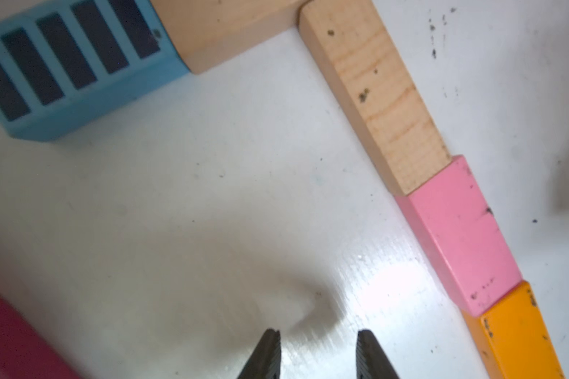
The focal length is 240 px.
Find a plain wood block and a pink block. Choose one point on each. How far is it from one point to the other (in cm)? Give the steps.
Plain wood block: at (344, 33), depth ≈ 8.8 cm
Pink block: at (447, 212), depth ≈ 9.9 cm
Gap across the image ≈ 7.5 cm
Depth gap = 9.9 - 8.8 = 1.1 cm
Distance = √(gap across the image² + depth gap²) = √(7.5² + 1.1²) = 7.6 cm
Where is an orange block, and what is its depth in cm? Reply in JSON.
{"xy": [510, 333], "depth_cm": 10.7}
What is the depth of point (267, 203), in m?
0.096
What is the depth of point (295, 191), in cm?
9.7
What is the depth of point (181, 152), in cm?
8.9
